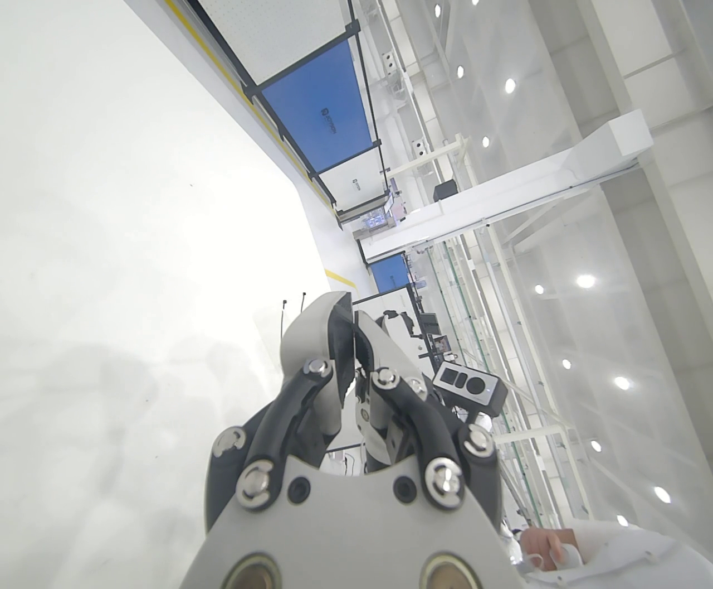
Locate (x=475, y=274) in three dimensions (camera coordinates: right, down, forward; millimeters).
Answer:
(2468, -724, 4969)

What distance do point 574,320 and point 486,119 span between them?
3.058 m

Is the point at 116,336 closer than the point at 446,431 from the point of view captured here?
No

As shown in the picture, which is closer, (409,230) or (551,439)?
(409,230)

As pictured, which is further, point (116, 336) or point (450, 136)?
point (450, 136)

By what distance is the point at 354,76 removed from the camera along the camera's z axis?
1.746 meters

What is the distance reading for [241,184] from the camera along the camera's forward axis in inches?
16.17

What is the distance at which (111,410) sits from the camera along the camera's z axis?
0.513ft

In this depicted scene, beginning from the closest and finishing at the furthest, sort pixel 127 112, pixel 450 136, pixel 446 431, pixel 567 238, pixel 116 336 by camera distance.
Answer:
pixel 446 431 < pixel 116 336 < pixel 127 112 < pixel 567 238 < pixel 450 136

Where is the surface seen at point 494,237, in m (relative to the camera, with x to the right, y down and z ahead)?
(2.446, -1.247, 4.251)

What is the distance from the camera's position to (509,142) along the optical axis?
326.7 cm

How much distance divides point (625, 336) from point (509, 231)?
210.4cm

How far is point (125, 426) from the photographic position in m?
0.161

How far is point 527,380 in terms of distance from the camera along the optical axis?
14.927 ft

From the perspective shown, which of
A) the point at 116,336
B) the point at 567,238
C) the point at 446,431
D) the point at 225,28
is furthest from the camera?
the point at 567,238

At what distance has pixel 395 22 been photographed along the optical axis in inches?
152.14

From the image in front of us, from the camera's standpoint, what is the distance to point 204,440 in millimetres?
210

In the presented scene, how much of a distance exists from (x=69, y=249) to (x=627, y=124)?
10.404 ft

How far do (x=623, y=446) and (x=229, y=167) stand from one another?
4.945m

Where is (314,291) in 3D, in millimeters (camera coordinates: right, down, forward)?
(-86, -45, 589)

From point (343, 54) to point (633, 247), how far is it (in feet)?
10.061

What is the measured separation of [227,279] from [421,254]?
199.46 inches

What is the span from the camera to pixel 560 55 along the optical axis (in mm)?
2284
